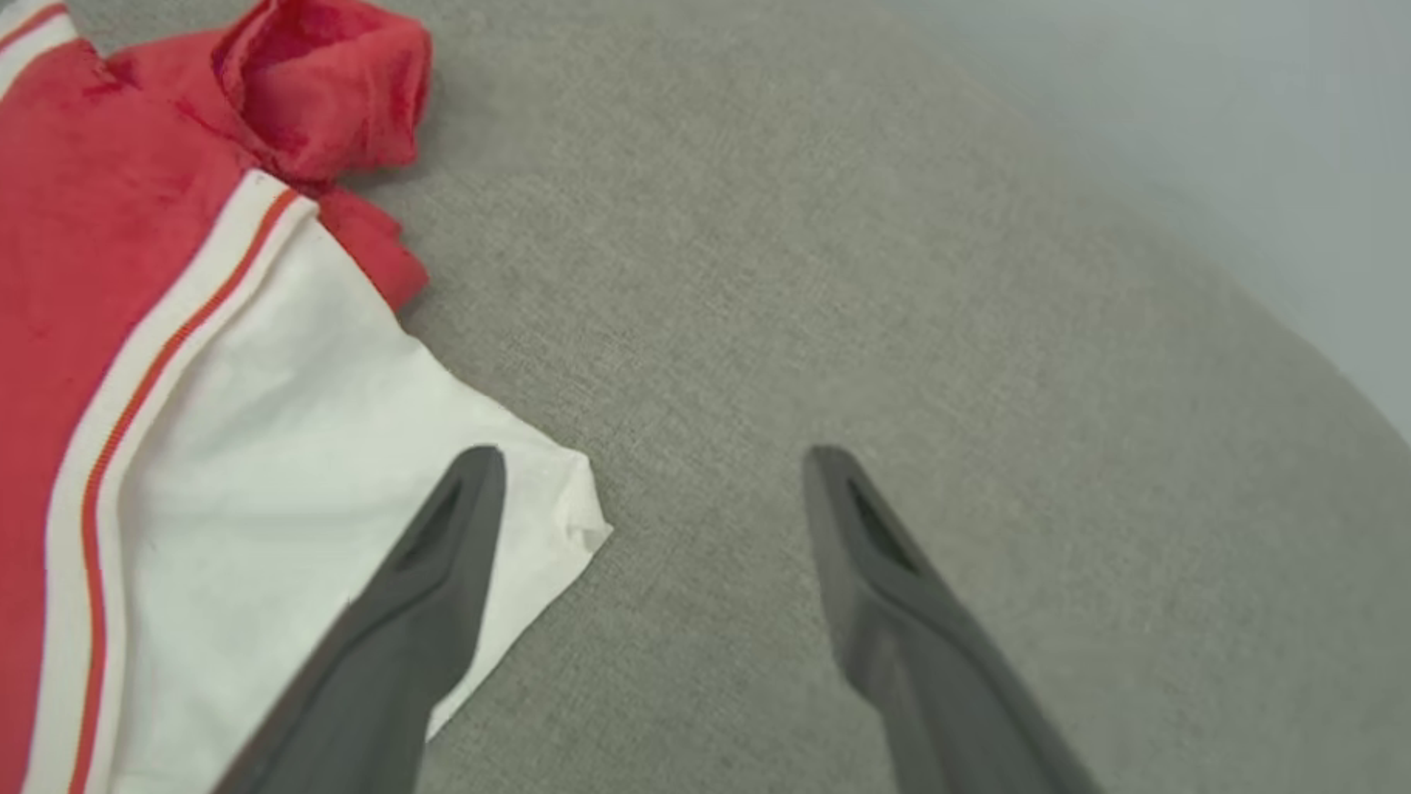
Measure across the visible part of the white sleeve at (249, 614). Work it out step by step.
Physical size: about 12.2 cm
Endpoints: (113, 770), (456, 379)
Size in the image = sqrt((456 - 113)^2 + (770 - 379)^2) = 520 px
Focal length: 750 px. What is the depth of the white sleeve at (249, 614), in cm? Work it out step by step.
Depth = focal length * physical size / size in the image = 750 * 12.2 / 520 = 17.6 cm
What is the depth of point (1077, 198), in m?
0.31
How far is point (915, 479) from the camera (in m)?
0.25
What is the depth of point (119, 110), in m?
0.18
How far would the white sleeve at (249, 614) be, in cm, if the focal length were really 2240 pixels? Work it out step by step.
Depth = focal length * physical size / size in the image = 2240 * 12.2 / 520 = 52.6 cm
